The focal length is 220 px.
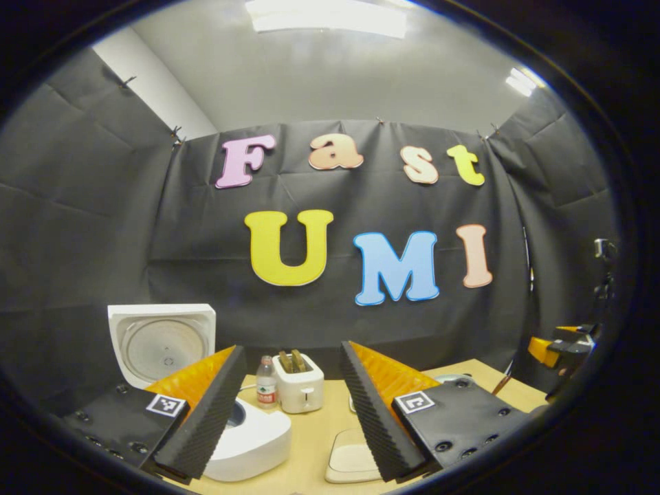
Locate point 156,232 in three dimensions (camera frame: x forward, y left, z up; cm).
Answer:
(89.3, 90.8, 9.6)

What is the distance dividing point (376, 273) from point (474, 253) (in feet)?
1.723

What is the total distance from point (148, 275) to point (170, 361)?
722 mm

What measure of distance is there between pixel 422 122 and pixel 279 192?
242.0 centimetres

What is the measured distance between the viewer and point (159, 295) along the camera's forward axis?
0.803 metres

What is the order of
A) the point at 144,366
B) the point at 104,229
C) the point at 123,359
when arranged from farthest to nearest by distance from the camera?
the point at 104,229 > the point at 144,366 > the point at 123,359

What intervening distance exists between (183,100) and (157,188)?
204.3 cm

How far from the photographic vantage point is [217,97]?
1961 millimetres

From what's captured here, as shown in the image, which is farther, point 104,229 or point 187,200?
point 187,200

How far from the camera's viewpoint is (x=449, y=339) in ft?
2.726

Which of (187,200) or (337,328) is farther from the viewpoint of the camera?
(187,200)

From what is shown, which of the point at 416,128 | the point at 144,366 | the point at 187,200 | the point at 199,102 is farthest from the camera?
the point at 199,102

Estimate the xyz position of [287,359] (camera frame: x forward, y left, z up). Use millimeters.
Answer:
(631, 128, -424)

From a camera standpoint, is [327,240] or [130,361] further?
[327,240]

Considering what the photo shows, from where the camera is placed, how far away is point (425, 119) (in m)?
2.121

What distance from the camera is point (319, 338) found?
0.810 metres

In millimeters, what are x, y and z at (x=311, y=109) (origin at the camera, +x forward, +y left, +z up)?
(2267, 141, 1979)

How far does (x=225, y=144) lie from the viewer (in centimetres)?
105.5

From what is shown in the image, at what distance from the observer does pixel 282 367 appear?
621 mm

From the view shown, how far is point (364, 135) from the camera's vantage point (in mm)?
1069

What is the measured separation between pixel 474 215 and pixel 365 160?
64.7 cm

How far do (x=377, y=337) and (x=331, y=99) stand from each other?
2.726 meters

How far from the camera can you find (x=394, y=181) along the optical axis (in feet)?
3.255
